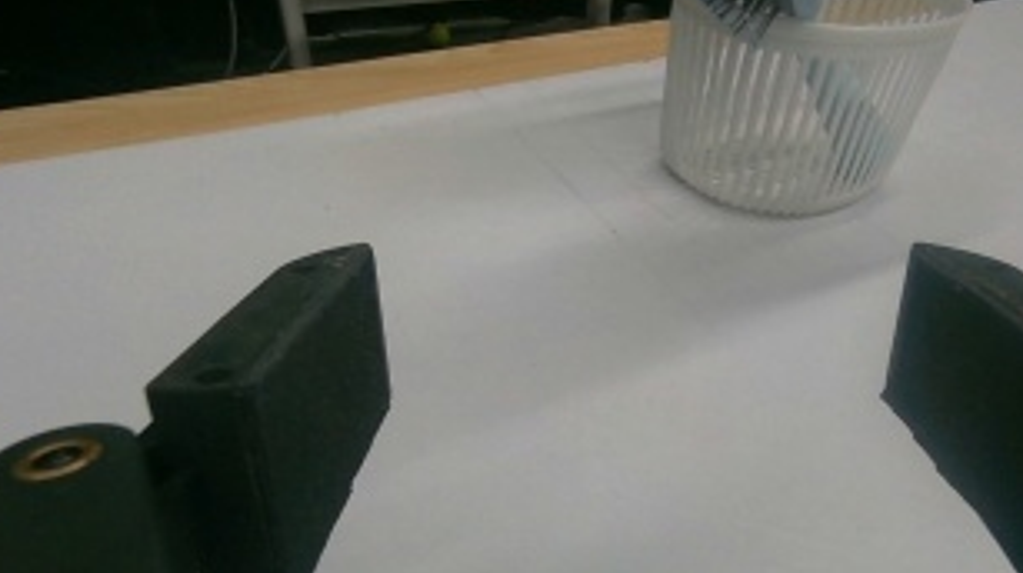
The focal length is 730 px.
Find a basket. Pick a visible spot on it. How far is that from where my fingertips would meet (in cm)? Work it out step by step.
Where the fingertips would meet: pixel (635, 305), depth ≈ 10.8 cm
Basket: pixel (811, 91), depth ≈ 30.0 cm
Forward = object depth - fingertip depth = 30.0 - 10.8 = 19.2 cm
Right of the fingertips ≈ 8.2 cm
Down from the fingertips ≈ -9.8 cm
Straight-line distance = √(forward² + right² + down²) = √(19.2² + 8.2² + (-9.8)²) = 23.1 cm
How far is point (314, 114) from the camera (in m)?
0.378
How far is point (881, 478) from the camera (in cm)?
24.4
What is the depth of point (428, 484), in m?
0.222
